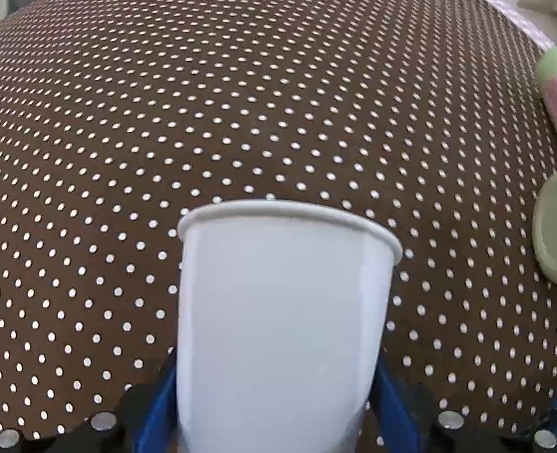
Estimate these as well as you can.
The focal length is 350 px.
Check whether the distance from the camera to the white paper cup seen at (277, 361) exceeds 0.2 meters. Nope
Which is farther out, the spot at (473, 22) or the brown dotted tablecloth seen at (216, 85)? Looks like the spot at (473, 22).
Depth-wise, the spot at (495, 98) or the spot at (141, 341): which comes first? The spot at (141, 341) is nearer the lens.
